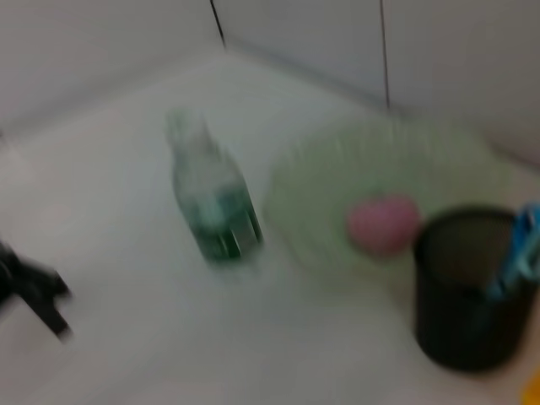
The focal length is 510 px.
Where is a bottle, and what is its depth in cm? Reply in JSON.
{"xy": [208, 185], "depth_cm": 40.5}
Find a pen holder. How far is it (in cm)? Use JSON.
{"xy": [469, 331], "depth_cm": 32.9}
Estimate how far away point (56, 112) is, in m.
0.747
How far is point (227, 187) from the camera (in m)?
0.414
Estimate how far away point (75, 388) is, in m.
0.407
